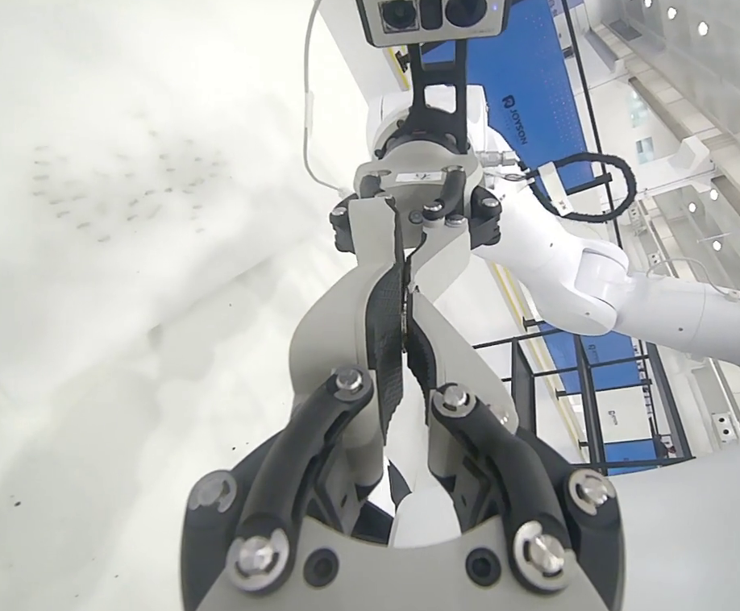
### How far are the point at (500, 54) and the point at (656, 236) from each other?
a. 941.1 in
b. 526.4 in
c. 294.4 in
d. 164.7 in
d

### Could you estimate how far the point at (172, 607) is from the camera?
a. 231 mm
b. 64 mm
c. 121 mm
a

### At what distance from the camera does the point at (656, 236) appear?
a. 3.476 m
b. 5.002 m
b

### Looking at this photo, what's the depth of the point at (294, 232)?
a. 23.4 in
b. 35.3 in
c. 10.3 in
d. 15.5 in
d

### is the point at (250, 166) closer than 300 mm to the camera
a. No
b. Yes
a

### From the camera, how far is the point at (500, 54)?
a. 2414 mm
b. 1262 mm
a

